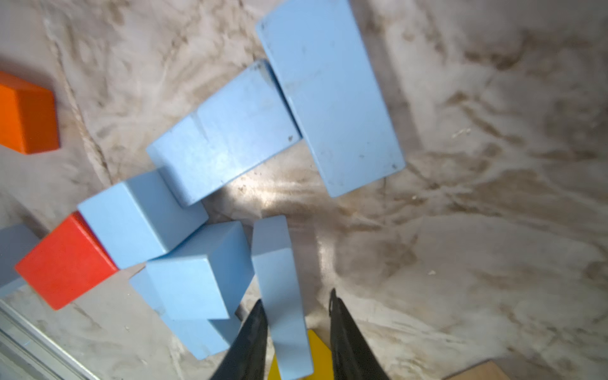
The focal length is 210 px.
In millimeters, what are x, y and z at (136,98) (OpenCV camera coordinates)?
(-75, -39, 98)

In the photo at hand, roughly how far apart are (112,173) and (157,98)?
0.050m

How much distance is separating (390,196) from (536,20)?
0.067 m

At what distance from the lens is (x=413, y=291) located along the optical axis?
103 millimetres

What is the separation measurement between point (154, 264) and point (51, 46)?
10.5cm

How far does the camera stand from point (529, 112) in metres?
0.073

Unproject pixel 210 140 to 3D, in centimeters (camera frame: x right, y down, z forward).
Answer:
(-3.4, -1.7, 8.1)

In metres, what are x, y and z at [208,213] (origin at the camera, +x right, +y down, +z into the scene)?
(-0.047, 0.012, 0.110)

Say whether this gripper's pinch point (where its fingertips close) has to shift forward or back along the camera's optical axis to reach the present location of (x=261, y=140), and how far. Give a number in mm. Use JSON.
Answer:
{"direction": "back", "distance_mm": 17}

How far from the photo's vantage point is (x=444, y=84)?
7.5 cm

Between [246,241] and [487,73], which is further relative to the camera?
[246,241]

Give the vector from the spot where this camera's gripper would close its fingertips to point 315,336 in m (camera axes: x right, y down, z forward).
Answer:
(0.008, 0.027, 0.026)

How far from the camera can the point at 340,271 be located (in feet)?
0.350

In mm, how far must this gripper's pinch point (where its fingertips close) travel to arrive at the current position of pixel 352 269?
30

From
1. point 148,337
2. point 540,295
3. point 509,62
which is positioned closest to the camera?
point 509,62

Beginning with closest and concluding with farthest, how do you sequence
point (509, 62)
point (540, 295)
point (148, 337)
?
point (509, 62)
point (540, 295)
point (148, 337)

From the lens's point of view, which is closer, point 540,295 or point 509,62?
point 509,62

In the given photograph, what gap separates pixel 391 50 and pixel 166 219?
0.104m

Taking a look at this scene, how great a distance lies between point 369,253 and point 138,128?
12.3cm

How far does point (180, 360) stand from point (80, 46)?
185 millimetres

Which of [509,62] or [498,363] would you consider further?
[498,363]

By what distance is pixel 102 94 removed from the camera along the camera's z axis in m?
0.100

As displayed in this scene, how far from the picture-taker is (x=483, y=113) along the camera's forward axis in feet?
0.249

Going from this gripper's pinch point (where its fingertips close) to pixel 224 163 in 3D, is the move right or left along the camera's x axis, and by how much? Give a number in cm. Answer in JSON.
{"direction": "left", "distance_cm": 3.0}

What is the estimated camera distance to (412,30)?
72 mm

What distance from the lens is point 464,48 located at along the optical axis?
0.071 meters

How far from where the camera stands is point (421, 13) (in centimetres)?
7.1
